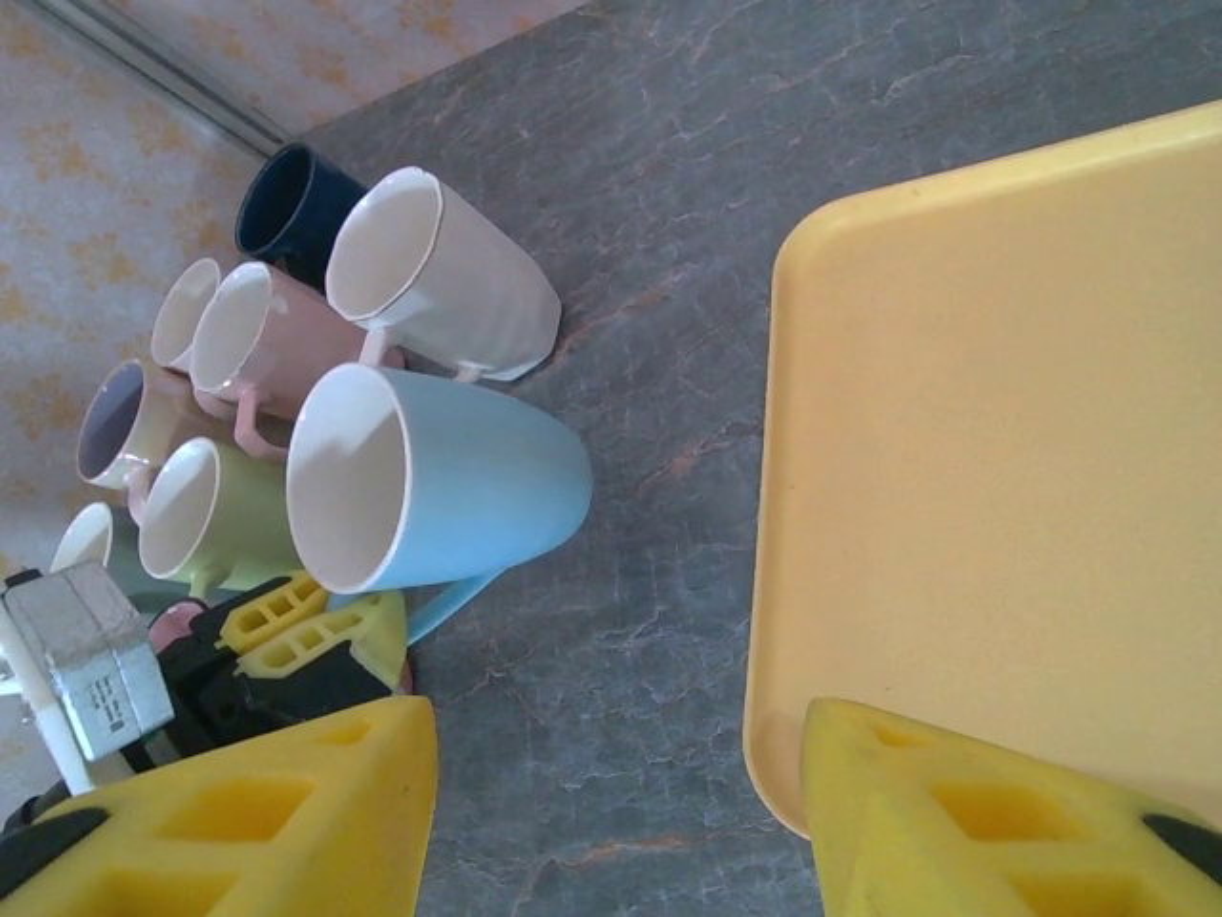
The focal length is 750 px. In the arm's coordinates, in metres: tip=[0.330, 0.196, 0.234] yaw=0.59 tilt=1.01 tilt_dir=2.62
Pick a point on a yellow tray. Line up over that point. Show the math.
Yellow tray: pixel (990, 558)
Spot straight below the gripper: (978, 757)
Offset right in the image ≈ 0.016 m
Offset up in the image ≈ 0.067 m
Image right, in the arm's axes = (cos(yaw), sin(yaw)) = (cos(0.59), sin(0.59)) = (0.831, 0.556)
Image up, in the arm's axes = (-sin(yaw), cos(yaw)) = (-0.556, 0.831)
Move = offset right × image right + offset up × image up = 0.016 × (0.831, 0.556) + 0.067 × (-0.556, 0.831) = (-0.024, 0.065) m
New position = tip + move = (0.330, 0.196) + (-0.024, 0.065) = (0.306, 0.261) m
Length of the move = √((-0.024)² + 0.065²) = 0.069 m
Already lined up (within 0.02 m)? 0.069 ≥ 0.02, so no
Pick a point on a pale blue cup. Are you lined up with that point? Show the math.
Pale blue cup: pixel (426, 478)
Spot straight below the gripper: (978, 757)
Offset right in the image ≈ -0.125 m
Offset up in the image ≈ 0.085 m
Image right, in the arm's axes = (cos(yaw), sin(yaw)) = (cos(0.59), sin(0.59)) = (0.831, 0.556)
Image up, in the arm's axes = (-sin(yaw), cos(yaw)) = (-0.556, 0.831)
Move = offset right × image right + offset up × image up = -0.125 × (0.831, 0.556) + 0.085 × (-0.556, 0.831) = (-0.151, 0.001) m
New position = tip + move = (0.330, 0.196) + (-0.151, 0.001) = (0.179, 0.197) m
Length of the move = √((-0.151)² + 0.001²) = 0.151 m
Lined up (within 0.02 m)? 0.151 ≥ 0.02, so no
